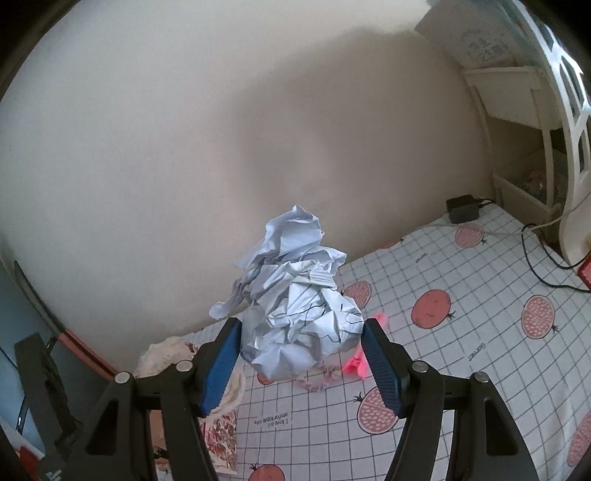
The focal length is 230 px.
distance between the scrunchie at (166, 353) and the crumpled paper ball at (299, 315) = 169mm
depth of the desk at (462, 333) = 242mm
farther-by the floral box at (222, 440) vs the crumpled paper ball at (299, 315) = 168mm
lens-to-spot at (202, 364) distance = 73mm
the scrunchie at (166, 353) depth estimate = 181mm
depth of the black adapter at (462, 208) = 355mm
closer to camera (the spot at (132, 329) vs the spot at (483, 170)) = the spot at (483, 170)
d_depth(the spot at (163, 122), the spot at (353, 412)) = 113mm
